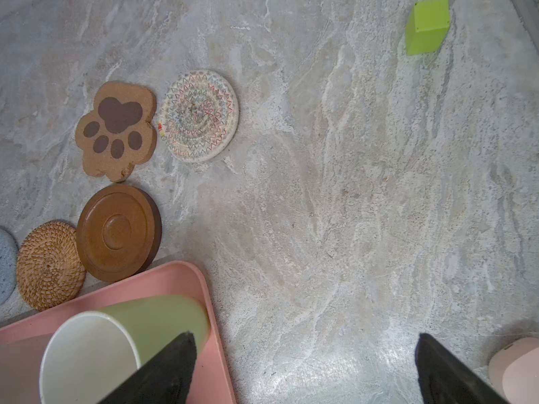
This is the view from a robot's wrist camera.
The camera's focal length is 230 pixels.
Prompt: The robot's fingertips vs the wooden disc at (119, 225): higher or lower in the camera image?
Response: lower

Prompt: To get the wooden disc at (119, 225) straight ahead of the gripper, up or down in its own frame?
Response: down

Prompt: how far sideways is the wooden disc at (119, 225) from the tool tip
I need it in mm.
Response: left by 229mm

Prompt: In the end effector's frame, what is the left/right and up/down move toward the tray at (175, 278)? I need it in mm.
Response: left by 148mm; down by 93mm

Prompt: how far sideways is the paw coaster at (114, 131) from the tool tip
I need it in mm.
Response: left by 246mm

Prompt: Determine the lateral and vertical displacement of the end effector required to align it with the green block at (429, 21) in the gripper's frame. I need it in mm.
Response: right by 120mm; up by 144mm

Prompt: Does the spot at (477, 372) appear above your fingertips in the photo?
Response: no

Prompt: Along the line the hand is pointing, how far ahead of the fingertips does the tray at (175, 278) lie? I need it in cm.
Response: approx. 14.1cm

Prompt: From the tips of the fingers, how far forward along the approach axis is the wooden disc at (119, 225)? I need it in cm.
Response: approx. 18.3cm

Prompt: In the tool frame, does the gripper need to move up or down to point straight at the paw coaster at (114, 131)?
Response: up

